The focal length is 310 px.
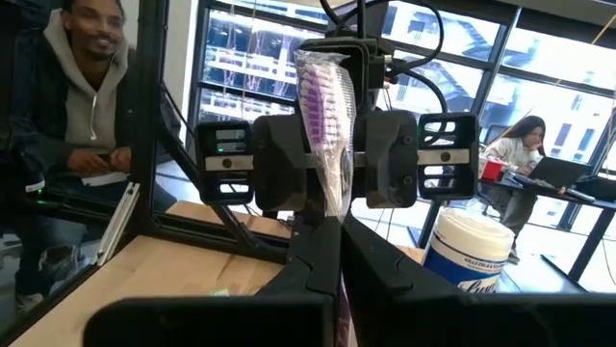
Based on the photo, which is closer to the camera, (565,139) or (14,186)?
(14,186)

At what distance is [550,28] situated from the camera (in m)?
3.082

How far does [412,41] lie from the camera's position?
317.4 cm

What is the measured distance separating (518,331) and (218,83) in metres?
3.603

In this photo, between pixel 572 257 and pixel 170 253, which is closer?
pixel 170 253

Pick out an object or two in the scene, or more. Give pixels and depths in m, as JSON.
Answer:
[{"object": "plastic-wrapped toothbrush", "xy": [322, 92], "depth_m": 0.104}]

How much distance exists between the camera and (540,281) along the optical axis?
2654mm

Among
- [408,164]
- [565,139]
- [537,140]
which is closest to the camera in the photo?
[408,164]

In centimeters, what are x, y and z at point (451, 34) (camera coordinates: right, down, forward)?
(139.2, -140.4, 311.7)

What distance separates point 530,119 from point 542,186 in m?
0.756

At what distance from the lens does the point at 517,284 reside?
99.73 inches

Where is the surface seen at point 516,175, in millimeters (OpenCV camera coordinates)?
(1516, 21, 2311)

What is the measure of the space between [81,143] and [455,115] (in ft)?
4.281

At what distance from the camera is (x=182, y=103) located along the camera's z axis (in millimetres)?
3177

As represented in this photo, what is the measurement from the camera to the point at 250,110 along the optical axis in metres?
3.410

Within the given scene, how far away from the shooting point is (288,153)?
17.1cm

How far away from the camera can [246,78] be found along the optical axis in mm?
3316

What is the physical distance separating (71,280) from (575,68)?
14.037 feet
